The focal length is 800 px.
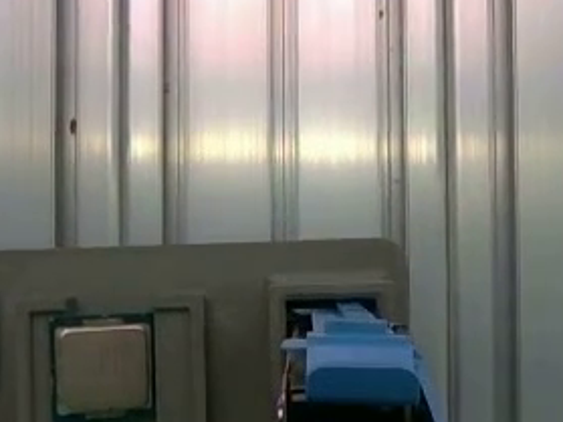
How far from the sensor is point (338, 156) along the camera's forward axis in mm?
294

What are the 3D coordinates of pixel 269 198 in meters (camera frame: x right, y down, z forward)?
(-0.004, -0.004, 0.293)

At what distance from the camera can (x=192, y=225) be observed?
0.962ft

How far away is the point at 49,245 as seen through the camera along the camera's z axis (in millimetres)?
294

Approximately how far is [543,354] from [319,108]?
0.121 metres

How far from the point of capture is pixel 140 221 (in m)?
0.294

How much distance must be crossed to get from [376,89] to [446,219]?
0.177ft

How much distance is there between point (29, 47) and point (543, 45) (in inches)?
7.49

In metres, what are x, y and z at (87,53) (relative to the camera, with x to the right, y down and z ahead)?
(-0.072, -0.058, 0.300)

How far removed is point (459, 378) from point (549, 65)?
0.119 metres

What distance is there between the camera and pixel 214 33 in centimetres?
29.9

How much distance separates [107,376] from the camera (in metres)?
0.274

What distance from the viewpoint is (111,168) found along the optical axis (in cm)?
29.7

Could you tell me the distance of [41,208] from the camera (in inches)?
11.67

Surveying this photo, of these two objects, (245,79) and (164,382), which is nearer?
(164,382)

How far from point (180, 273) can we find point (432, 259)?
91 mm

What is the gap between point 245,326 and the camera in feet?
0.922

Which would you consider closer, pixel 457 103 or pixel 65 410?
pixel 65 410

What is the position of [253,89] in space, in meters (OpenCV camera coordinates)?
(-0.010, -0.044, 0.297)

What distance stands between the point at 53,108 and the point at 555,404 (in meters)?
0.213

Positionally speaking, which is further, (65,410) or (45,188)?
(45,188)
